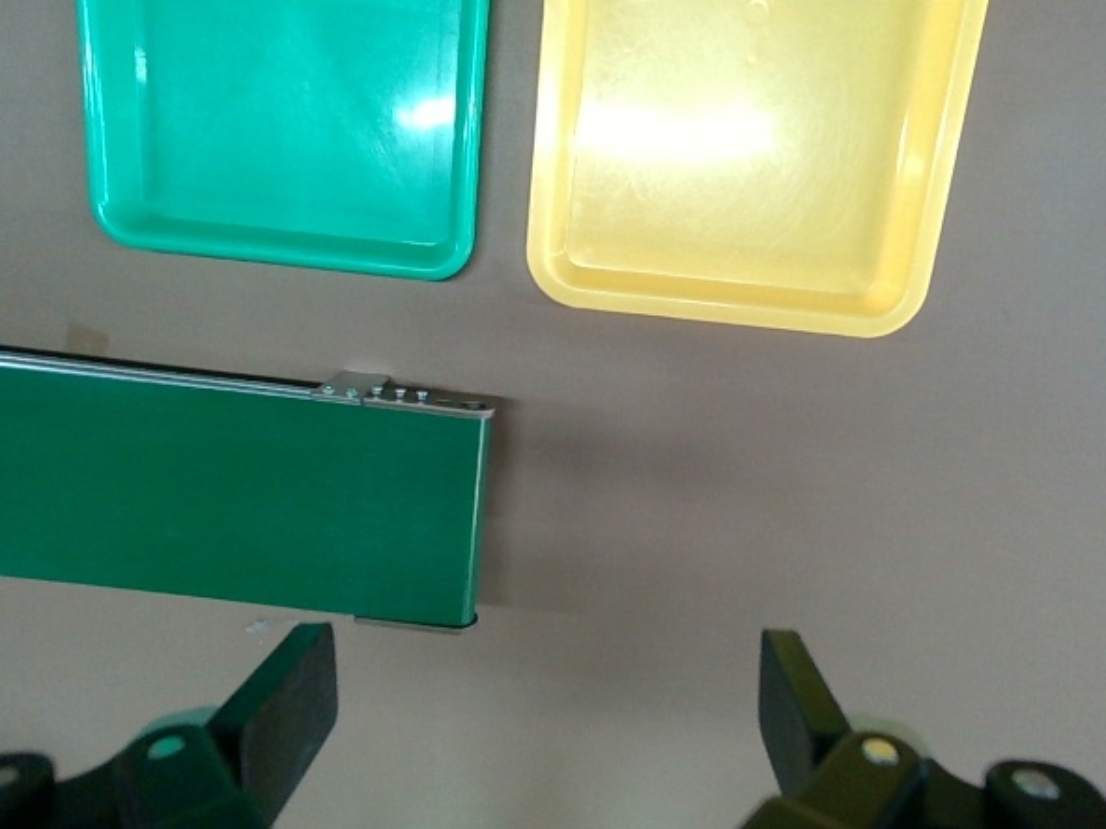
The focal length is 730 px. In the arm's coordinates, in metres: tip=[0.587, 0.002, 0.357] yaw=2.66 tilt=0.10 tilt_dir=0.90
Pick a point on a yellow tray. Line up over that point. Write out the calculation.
Yellow tray: at (753, 96)
Where the gripper would land: (591, 359)
Gap right in the picture ~ 0.109 m
Gap up in the picture ~ 0.176 m
Picture right, in the arm's axes = (cos(yaw), sin(yaw)) = (cos(2.66), sin(2.66)) = (-0.886, 0.463)
Picture up, in the arm's axes = (-sin(yaw), cos(yaw)) = (-0.463, -0.886)
Move = gap right * picture right + gap up * picture up = 0.109 * (-0.886, 0.463) + 0.176 * (-0.463, -0.886) = (-0.178, -0.105) m
New position = tip + move = (0.587, 0.002) + (-0.178, -0.105) = (0.409, -0.103) m
Distance to move = sqrt((-0.178)**2 + (-0.105)**2) = 0.207 m
Lined up to begin with (within 0.02 m)? 0.207 >= 0.02, so no
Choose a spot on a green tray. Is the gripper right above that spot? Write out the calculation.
Green tray: at (284, 81)
Where the gripper would land: (591, 359)
Gap right in the picture ~ -0.199 m
Gap up in the picture ~ 0.191 m
Picture right, in the arm's axes = (cos(yaw), sin(yaw)) = (cos(2.66), sin(2.66)) = (-0.886, 0.463)
Picture up, in the arm's axes = (-sin(yaw), cos(yaw)) = (-0.463, -0.886)
Move = gap right * picture right + gap up * picture up = -0.199 * (-0.886, 0.463) + 0.191 * (-0.463, -0.886) = (0.088, -0.261) m
New position = tip + move = (0.587, 0.002) + (0.088, -0.261) = (0.675, -0.259) m
Distance to move = sqrt(0.088**2 + (-0.261)**2) = 0.275 m
Lined up (within 0.02 m)? 0.275 >= 0.02, so no
